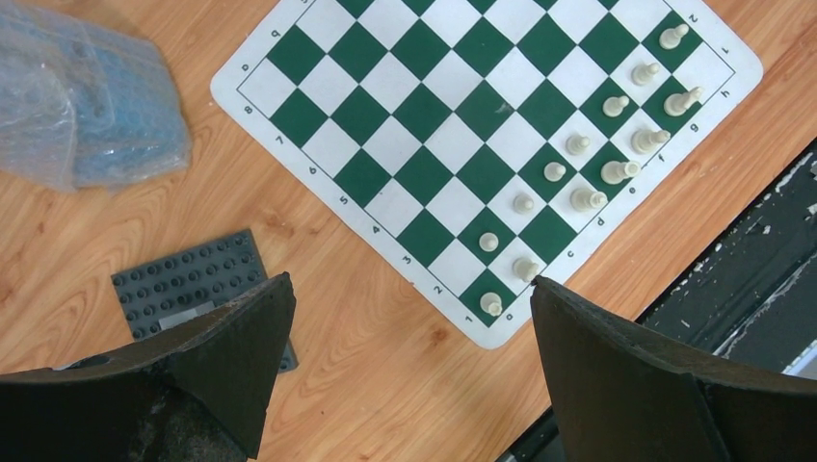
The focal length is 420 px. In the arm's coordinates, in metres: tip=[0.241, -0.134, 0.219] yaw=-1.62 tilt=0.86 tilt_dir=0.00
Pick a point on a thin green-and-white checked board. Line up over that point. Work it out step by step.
Thin green-and-white checked board: at (415, 101)
Where the gripper would land: (425, 247)
Gap right in the picture ~ -0.010 m
Gap up in the picture ~ 0.123 m
Picture right, in the arm's axes = (cos(yaw), sin(yaw)) = (cos(-1.62), sin(-1.62)) = (-0.049, -0.999)
Picture up, in the arm's axes = (-sin(yaw), cos(yaw)) = (0.999, -0.049)
Move = gap right * picture right + gap up * picture up = -0.010 * (-0.049, -0.999) + 0.123 * (0.999, -0.049) = (0.123, 0.004) m
New position = tip + move = (0.241, -0.134) + (0.123, 0.004) = (0.364, -0.130) m
Distance to move = sqrt(0.123**2 + 0.004**2) = 0.123 m
Lined up to begin with (within 0.02 m)? 0.123 >= 0.02, so no
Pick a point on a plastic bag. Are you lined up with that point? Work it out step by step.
Plastic bag: at (92, 122)
Where the gripper would land: (425, 247)
Gap right in the picture ~ -0.218 m
Gap up in the picture ~ 0.084 m
Picture right, in the arm's axes = (cos(yaw), sin(yaw)) = (cos(-1.62), sin(-1.62)) = (-0.049, -0.999)
Picture up, in the arm's axes = (-sin(yaw), cos(yaw)) = (0.999, -0.049)
Move = gap right * picture right + gap up * picture up = -0.218 * (-0.049, -0.999) + 0.084 * (0.999, -0.049) = (0.095, 0.214) m
New position = tip + move = (0.241, -0.134) + (0.095, 0.214) = (0.336, 0.080) m
Distance to move = sqrt(0.095**2 + 0.214**2) = 0.234 m
Lined up (within 0.02 m)? 0.234 >= 0.02, so no
